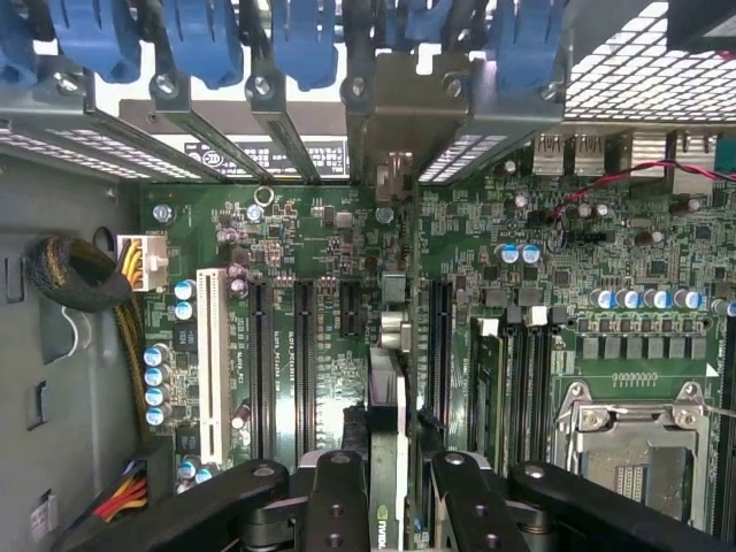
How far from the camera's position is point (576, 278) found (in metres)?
0.210

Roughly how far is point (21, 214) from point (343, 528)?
13.8 centimetres

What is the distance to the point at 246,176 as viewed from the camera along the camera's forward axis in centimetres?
19.3

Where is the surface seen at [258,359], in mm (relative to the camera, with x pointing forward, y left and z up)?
(207, 50, -36)

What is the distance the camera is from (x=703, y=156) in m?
0.179

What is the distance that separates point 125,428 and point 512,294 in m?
0.186

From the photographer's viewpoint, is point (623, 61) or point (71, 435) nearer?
point (623, 61)

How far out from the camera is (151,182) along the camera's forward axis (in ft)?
0.659

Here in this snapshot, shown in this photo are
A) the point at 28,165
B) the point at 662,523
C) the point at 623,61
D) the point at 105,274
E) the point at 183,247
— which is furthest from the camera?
the point at 183,247

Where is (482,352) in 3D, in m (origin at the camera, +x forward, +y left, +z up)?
(0.203, -0.052, -0.032)

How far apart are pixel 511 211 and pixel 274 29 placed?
0.150 m

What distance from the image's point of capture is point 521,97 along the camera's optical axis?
9.5cm

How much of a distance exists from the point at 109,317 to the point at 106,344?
1.1 cm

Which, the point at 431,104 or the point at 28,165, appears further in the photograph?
the point at 28,165

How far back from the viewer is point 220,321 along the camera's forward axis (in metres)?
0.198

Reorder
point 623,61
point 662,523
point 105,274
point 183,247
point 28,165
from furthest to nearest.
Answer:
point 183,247
point 105,274
point 28,165
point 623,61
point 662,523

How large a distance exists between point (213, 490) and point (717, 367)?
23.5cm

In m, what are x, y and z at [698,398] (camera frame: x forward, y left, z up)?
(0.216, -0.160, -0.056)

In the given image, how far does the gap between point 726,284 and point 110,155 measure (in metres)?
0.263

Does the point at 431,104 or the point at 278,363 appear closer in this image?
the point at 431,104

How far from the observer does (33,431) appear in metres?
0.148

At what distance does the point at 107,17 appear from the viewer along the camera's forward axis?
0.080 m

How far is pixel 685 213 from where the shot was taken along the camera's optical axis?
204 mm
